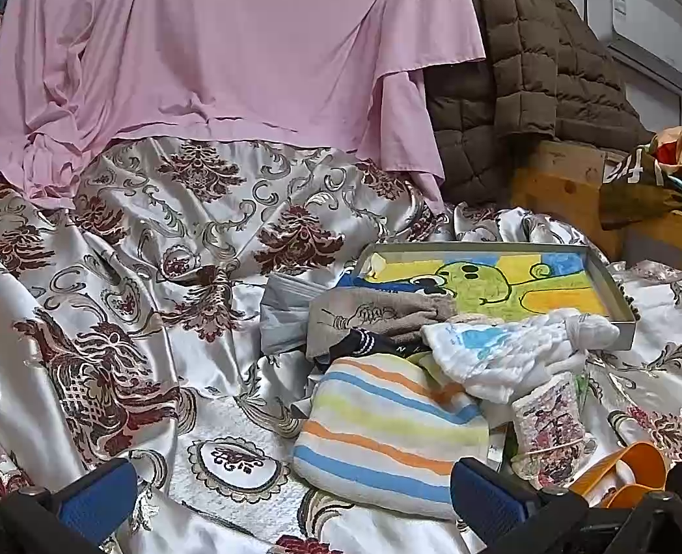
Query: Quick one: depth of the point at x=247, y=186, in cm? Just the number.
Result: 86.7
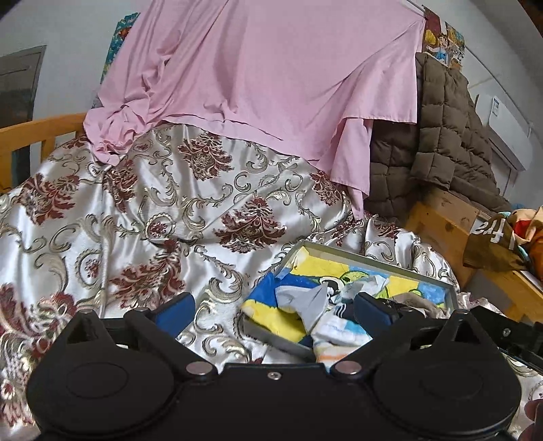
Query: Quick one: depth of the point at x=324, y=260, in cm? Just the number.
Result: 52.6
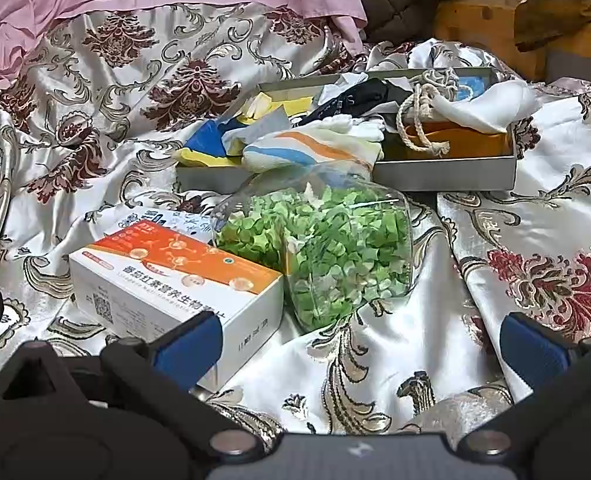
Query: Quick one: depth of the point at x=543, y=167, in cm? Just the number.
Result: 37.8
